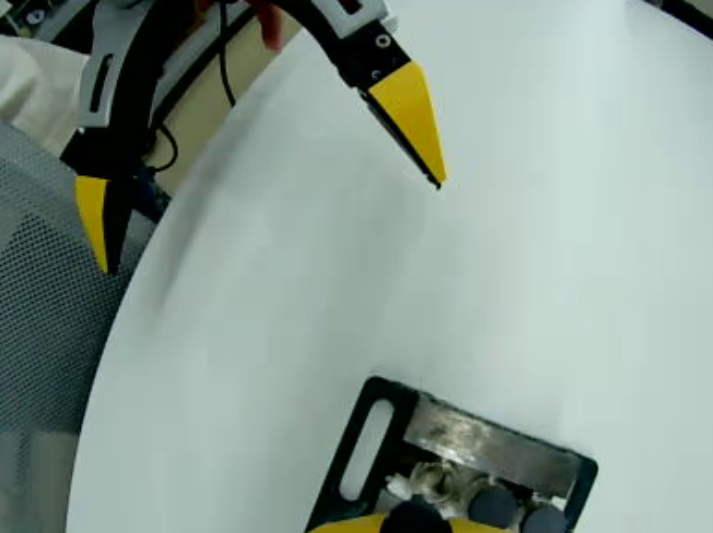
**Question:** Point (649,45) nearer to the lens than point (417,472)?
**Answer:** no

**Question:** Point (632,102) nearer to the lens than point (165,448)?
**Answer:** no

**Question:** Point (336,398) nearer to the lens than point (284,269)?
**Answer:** yes

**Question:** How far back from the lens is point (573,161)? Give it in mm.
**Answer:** 228 mm

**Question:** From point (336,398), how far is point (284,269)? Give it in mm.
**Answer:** 81 mm

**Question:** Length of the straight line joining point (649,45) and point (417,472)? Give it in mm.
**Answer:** 429 mm

